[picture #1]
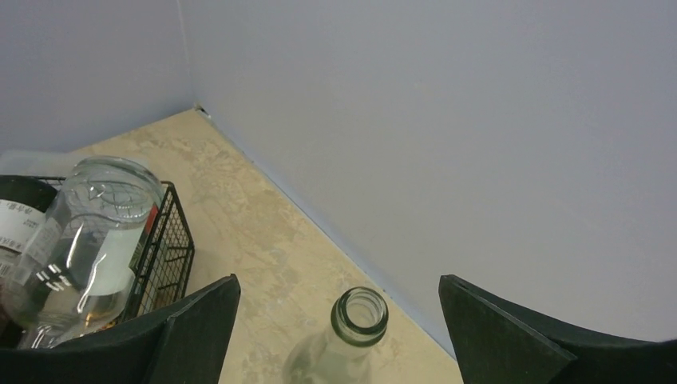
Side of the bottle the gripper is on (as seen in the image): right
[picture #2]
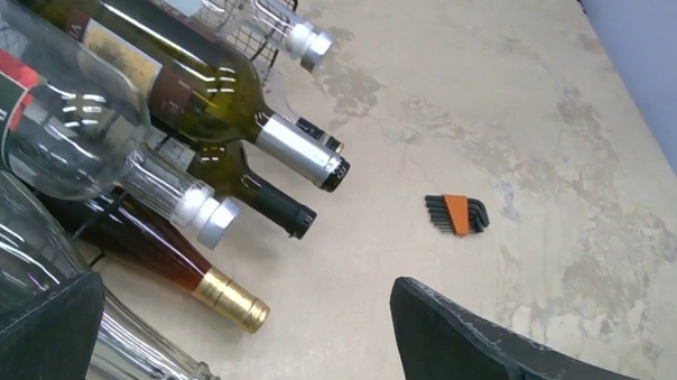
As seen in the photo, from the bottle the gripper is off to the right.
